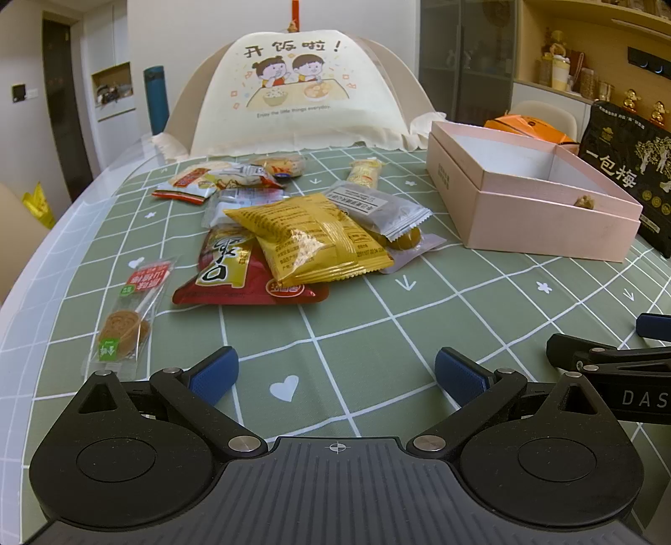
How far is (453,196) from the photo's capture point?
0.859 feet

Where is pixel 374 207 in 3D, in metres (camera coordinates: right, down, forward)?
(0.028, -0.051, 0.226)

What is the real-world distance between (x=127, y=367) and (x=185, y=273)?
0.085 m

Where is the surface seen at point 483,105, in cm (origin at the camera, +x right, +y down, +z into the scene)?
(76.5, -89.6, 132.9)

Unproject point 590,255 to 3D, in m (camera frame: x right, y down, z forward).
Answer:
(0.237, -0.021, 0.222)

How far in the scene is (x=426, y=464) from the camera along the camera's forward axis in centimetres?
5.3

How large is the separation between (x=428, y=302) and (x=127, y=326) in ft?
0.599

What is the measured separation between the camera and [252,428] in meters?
0.123

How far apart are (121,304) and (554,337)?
271 mm

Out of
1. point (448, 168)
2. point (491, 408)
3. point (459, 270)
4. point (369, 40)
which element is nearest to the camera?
point (491, 408)

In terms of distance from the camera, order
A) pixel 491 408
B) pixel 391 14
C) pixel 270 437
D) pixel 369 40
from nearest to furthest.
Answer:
pixel 491 408, pixel 270 437, pixel 369 40, pixel 391 14

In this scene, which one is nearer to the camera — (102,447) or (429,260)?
(102,447)

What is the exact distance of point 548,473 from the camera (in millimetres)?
42

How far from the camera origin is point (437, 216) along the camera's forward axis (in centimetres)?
27.4

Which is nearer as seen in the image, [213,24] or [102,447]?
[102,447]

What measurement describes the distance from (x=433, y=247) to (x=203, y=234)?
19.1 cm

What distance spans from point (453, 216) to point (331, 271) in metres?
0.144

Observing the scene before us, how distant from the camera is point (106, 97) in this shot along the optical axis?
2.523 metres

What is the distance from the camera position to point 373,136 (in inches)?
18.02

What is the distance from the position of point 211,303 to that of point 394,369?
0.352 feet

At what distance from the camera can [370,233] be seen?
21.4 centimetres

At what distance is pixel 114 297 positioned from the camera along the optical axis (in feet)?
0.616

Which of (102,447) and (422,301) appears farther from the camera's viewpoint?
(422,301)
